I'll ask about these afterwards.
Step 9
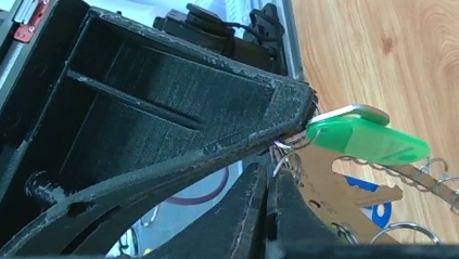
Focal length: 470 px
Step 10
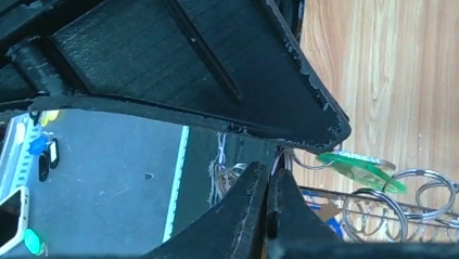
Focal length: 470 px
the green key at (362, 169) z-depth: 15.5 cm
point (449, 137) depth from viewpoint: 30.1 cm
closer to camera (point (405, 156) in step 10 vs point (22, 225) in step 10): point (405, 156) in step 10
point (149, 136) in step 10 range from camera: 54.3 cm
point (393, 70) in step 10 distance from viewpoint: 34.8 cm
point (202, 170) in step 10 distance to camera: 46.0 cm
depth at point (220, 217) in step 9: 10.2 cm
